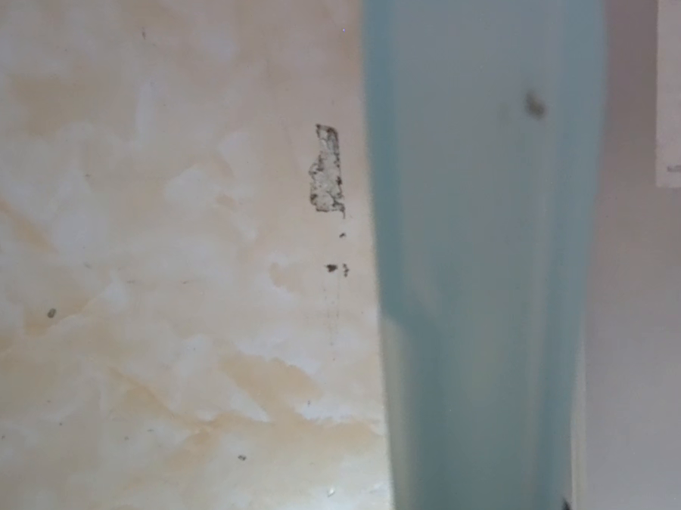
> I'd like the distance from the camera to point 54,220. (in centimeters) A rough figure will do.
16 cm
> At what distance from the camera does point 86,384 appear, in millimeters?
170 mm
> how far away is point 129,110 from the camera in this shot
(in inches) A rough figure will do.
6 in
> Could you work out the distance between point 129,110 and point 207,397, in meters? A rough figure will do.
0.08 m
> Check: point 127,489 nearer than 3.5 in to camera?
No
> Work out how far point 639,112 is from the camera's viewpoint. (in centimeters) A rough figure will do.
11 cm
